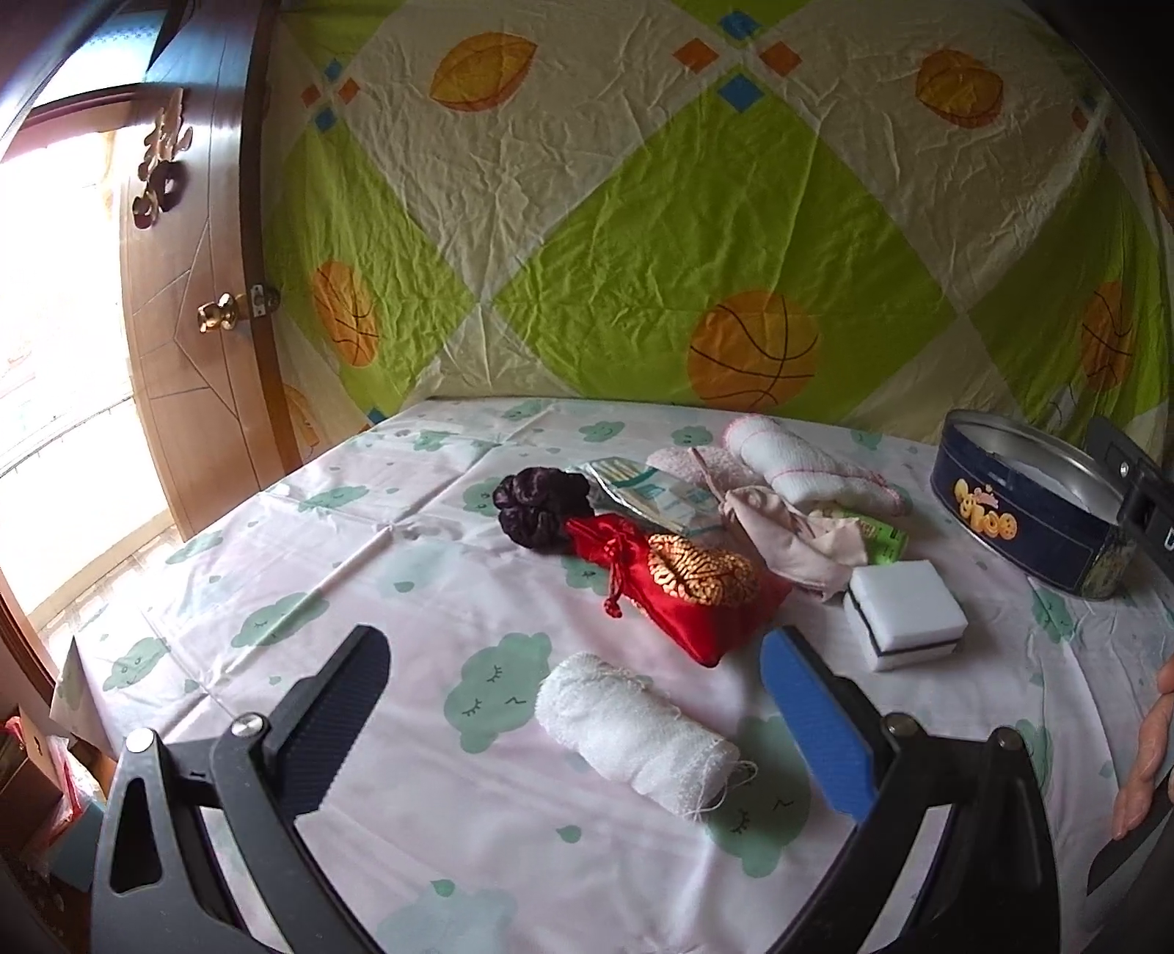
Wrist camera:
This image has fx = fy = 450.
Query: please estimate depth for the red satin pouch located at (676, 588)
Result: 19.6cm
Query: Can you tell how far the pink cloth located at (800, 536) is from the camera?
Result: 22.9cm
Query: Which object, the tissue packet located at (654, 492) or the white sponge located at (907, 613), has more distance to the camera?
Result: the tissue packet
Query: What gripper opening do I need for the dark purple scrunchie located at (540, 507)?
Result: 6.1cm
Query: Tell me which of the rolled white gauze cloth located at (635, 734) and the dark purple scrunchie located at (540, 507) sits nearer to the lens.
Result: the rolled white gauze cloth
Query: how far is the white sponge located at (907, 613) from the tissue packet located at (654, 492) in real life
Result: 16.3cm
